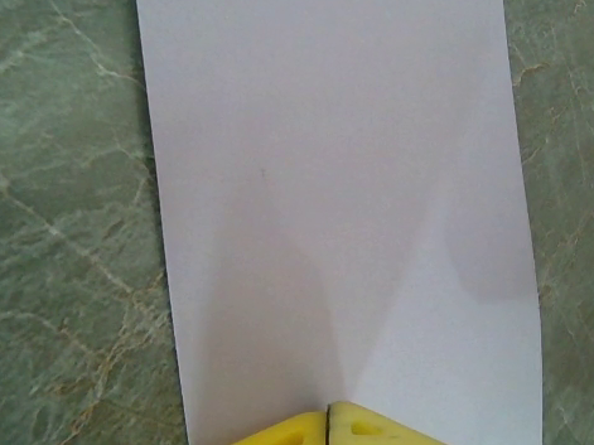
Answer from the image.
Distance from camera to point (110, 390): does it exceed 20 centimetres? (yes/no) No
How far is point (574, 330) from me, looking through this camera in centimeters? ~14.3 centimetres
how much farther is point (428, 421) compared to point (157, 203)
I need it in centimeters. ~3.0 centimetres
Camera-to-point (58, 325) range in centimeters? ~7.0 centimetres
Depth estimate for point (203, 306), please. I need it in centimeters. ~8.1 centimetres
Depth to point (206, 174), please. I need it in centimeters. ~8.3 centimetres
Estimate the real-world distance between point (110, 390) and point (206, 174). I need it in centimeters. ~3.6 centimetres
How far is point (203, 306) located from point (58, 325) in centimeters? ~2.1 centimetres
